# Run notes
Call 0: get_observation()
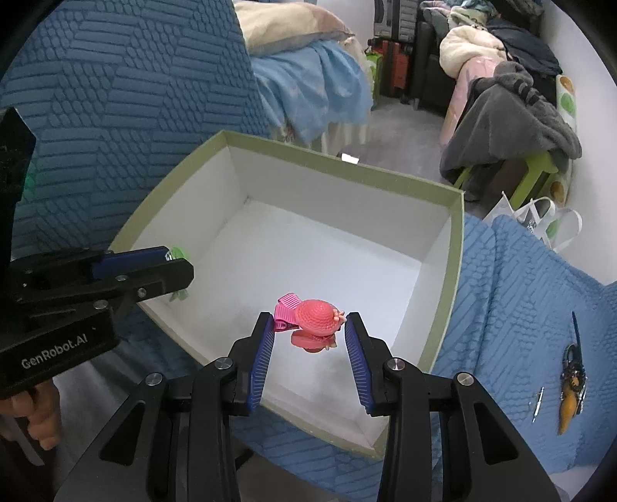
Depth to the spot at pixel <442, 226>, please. 17.0 cm
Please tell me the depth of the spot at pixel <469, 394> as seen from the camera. 5.4 cm
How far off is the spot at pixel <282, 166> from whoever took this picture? 21.3 cm
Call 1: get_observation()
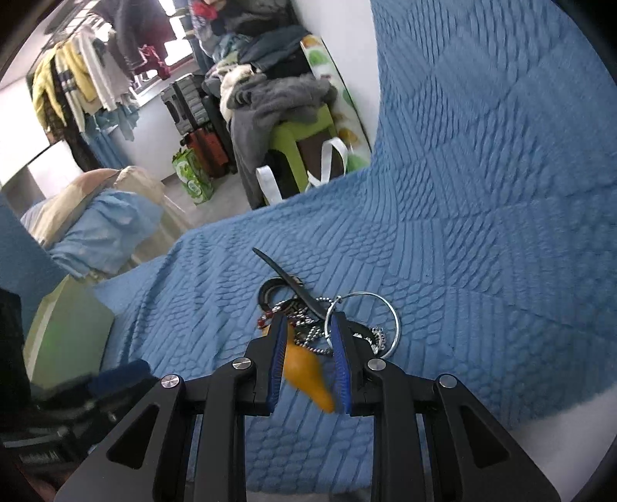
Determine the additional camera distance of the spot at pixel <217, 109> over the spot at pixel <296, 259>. 94.9 cm
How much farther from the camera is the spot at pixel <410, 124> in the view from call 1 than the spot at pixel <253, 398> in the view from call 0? 12.2 cm
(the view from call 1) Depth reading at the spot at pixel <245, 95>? 56.8 cm
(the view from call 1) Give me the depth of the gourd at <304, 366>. 16.0 cm
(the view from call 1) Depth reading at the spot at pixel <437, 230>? 18.8 cm
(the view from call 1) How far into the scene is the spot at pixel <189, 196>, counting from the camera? 160.9 cm
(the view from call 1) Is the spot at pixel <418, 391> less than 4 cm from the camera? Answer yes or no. no
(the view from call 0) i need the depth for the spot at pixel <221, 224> 27.7 cm
